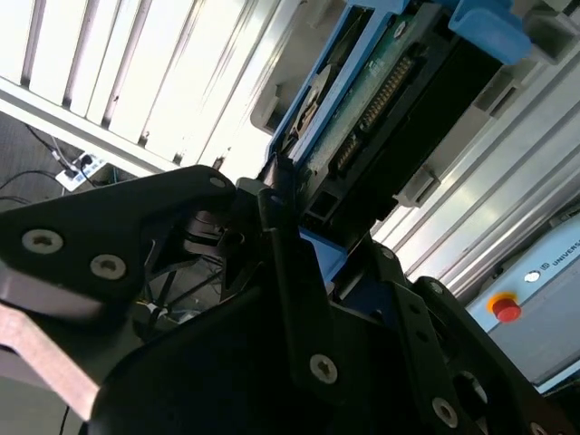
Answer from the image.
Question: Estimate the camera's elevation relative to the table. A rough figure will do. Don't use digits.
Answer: thirty-six centimetres

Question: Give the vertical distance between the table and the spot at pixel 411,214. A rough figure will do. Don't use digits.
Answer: zero centimetres

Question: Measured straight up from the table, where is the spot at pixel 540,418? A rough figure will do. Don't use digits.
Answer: thirty-two centimetres

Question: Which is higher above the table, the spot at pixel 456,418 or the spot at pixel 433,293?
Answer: the spot at pixel 456,418

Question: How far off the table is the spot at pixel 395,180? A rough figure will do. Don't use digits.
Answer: twenty-six centimetres

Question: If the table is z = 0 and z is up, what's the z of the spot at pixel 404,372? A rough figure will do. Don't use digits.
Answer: thirty-one centimetres

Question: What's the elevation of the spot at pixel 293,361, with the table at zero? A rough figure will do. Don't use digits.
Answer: thirty-two centimetres

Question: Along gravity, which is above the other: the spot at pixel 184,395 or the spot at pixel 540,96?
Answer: the spot at pixel 184,395

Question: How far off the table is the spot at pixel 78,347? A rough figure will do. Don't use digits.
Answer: thirty-two centimetres

